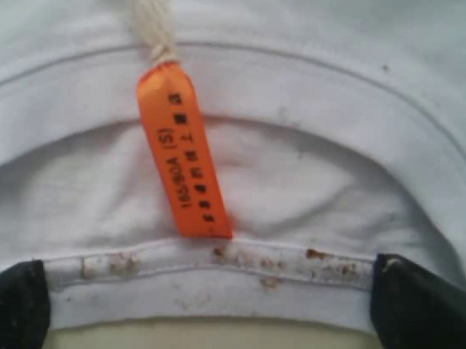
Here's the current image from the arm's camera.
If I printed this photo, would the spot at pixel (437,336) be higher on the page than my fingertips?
No.

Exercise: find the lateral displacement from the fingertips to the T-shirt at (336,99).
About 3.2 cm right, I think.

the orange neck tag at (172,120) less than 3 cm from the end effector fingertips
No.

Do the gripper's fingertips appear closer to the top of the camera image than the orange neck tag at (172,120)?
No.

